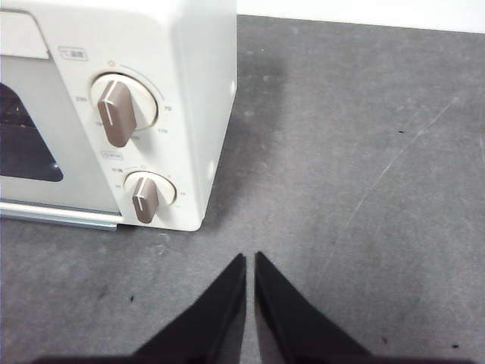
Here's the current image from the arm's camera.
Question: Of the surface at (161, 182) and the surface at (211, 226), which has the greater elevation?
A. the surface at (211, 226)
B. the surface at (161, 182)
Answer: B. the surface at (161, 182)

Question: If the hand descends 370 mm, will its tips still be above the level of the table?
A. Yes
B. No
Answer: B. No

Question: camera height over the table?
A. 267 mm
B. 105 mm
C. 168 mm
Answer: A. 267 mm

